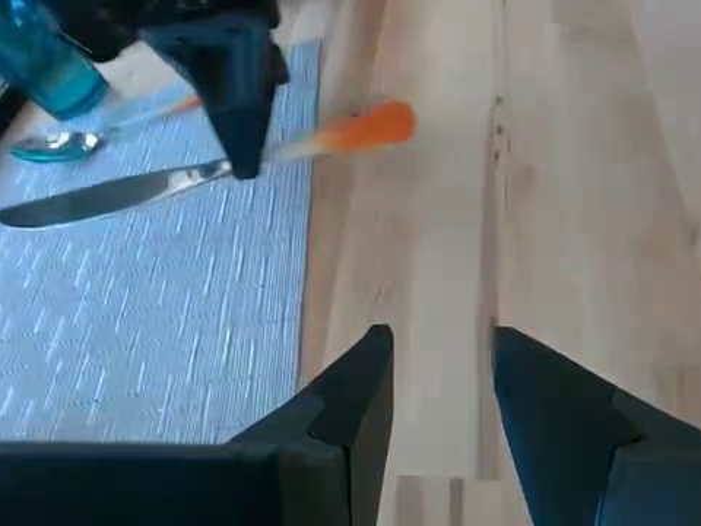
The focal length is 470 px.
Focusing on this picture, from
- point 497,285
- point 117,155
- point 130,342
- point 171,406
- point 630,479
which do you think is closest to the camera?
point 630,479

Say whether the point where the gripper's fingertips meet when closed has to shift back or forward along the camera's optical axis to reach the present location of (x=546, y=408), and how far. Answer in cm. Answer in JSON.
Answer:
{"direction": "back", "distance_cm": 3.4}

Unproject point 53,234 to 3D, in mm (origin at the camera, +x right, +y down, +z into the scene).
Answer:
(-230, -22, 392)

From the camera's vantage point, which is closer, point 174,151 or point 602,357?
point 602,357

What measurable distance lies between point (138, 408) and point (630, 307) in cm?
25.4

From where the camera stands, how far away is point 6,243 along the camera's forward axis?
0.410 meters

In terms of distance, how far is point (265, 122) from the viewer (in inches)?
10.33

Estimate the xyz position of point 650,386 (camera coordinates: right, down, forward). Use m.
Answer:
(0.122, 0.050, 0.179)

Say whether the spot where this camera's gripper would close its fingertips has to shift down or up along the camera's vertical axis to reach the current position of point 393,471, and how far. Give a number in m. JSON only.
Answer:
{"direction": "down", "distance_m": 0.069}

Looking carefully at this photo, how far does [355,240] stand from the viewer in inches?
10.91

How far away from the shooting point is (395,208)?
0.279m

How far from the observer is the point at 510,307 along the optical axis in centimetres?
21.9

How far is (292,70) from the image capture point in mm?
399

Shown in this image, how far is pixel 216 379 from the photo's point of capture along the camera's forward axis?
10.18 inches

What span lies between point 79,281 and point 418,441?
26.7cm

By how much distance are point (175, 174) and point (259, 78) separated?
0.156m

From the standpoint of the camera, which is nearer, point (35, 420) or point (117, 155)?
point (35, 420)

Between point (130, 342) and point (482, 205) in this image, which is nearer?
point (482, 205)

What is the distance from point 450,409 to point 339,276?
0.323 feet

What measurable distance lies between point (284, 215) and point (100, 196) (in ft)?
0.587

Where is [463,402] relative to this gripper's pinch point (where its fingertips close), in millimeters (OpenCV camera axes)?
(29, 42, 97)

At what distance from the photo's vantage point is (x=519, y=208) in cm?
24.7

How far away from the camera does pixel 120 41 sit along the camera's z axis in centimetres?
27.4

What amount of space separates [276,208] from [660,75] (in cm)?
24.7

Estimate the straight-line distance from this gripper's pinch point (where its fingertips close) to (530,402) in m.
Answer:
0.030

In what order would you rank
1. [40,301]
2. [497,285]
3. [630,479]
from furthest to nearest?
[40,301], [497,285], [630,479]

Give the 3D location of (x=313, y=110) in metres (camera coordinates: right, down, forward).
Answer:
(-0.027, -0.114, 0.358)
